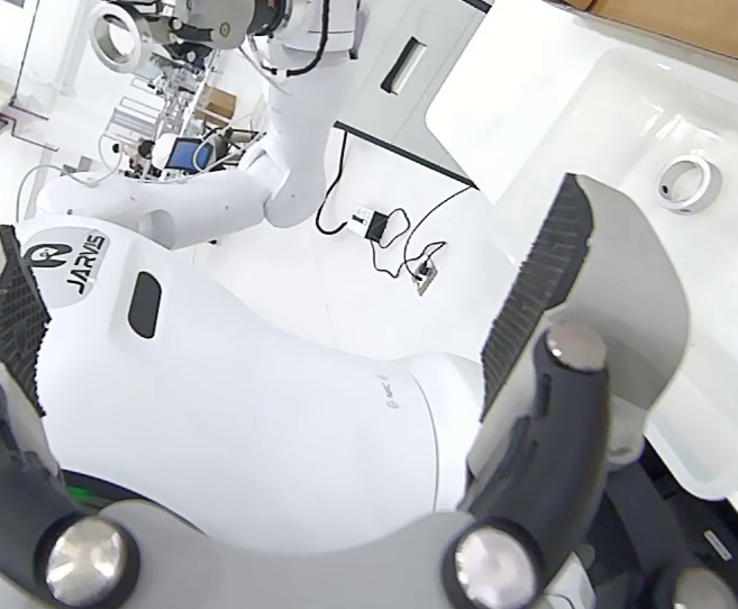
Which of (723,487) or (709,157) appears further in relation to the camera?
(709,157)

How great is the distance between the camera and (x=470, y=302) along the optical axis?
1.829 metres

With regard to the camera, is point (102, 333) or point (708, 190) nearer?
point (102, 333)

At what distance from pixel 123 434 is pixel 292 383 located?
14.8 cm

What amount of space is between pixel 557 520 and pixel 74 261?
0.371 meters

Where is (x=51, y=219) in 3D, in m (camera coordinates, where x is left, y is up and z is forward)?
(0.267, 0.065, 0.412)

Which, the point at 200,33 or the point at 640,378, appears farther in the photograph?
the point at 200,33

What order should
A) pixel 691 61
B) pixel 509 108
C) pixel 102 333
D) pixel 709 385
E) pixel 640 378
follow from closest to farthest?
pixel 640 378 < pixel 102 333 < pixel 709 385 < pixel 691 61 < pixel 509 108

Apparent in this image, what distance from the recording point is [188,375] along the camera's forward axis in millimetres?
382

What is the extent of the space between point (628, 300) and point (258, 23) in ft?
1.395

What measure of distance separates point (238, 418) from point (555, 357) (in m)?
0.343

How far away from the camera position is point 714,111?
469 millimetres

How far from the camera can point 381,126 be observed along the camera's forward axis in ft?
3.778

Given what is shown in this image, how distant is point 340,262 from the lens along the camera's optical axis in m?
2.779

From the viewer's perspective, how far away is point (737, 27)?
1.514 ft

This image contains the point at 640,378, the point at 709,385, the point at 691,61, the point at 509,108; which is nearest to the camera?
the point at 640,378

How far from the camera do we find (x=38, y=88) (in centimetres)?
538.2

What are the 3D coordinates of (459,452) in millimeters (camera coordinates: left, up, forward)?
(-69, -123, 492)

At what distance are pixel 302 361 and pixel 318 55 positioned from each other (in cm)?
28.1

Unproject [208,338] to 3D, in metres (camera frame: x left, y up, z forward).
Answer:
(0.128, -0.028, 0.413)

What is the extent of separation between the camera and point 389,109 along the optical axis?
3.680ft

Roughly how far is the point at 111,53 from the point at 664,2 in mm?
542

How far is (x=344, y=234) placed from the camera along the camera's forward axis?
2.849m
